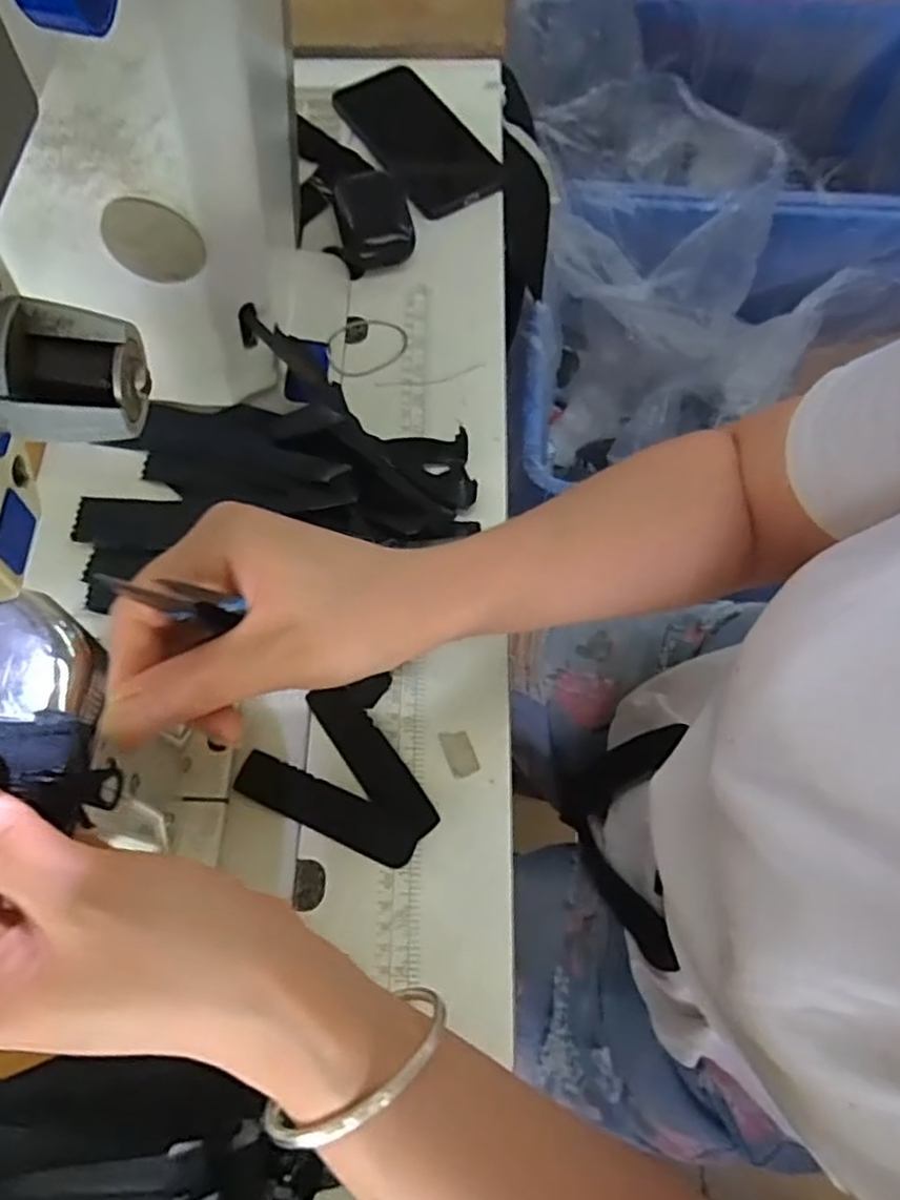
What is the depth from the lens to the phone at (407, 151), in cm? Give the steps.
Opposite edges: (365, 78), (475, 203)
Physical size across the view ≈ 13.6 cm
Apparent size = √((475 − 365)² + (203 − 78)²) = 167 px
Focal length ≈ 700 px
Depth = focal length × physical size ÷ apparent size = 700 × 13.6 ÷ 167 = 57.0 cm
